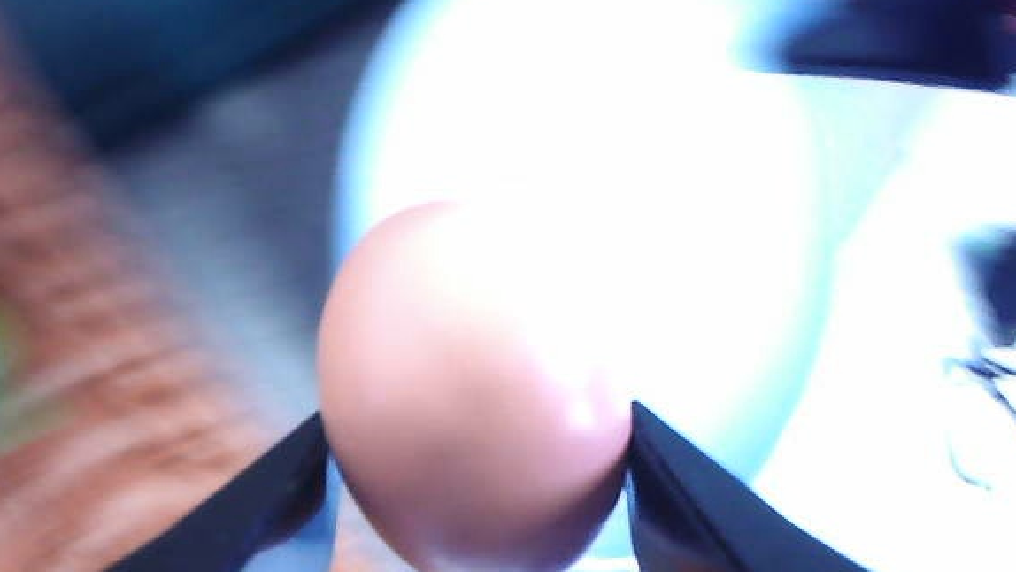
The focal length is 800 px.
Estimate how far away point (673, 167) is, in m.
0.286
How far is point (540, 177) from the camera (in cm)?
26.2
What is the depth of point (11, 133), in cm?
17.5
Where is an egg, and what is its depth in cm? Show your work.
Location: (477, 408)
Opposite edges: (330, 439), (608, 356)
Size in the image = √((608 − 330)² + (439 − 356)²) = 290 px
Actual size ≈ 3.7 cm
Depth = focal length × actual size / size in the image = 800 × 3.7 / 290 = 10.2 cm
